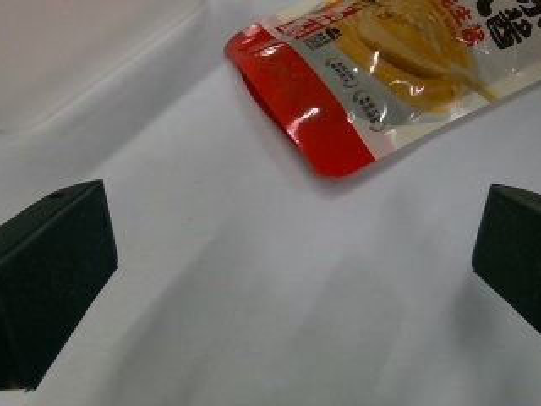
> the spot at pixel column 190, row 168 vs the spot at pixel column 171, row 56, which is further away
spot at pixel column 171, row 56
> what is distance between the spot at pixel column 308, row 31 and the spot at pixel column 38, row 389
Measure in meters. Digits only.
0.161
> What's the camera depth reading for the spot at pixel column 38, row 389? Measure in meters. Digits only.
0.110
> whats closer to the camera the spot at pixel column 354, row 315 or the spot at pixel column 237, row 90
spot at pixel column 354, row 315
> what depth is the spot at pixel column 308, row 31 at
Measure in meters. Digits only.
0.153
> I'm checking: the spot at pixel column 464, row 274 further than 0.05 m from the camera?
yes
